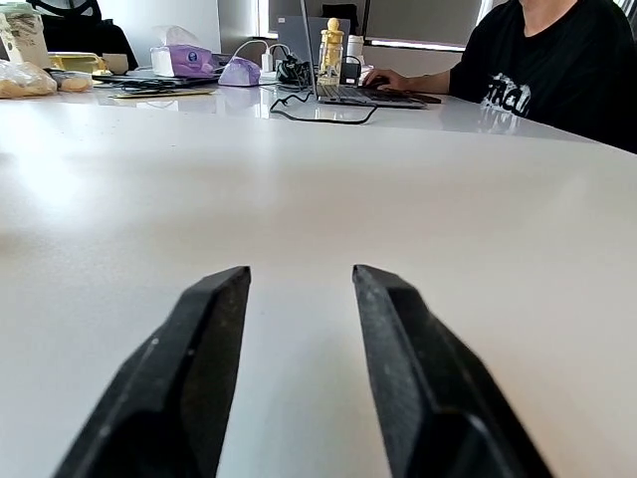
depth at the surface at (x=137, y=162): 9.3 inches.
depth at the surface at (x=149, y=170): 8.8 inches.
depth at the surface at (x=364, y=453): 2.7 inches.
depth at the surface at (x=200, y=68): 28.4 inches.
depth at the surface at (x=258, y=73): 33.1 inches.
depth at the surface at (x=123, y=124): 13.4 inches.
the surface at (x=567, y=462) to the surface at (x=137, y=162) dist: 11.2 inches.
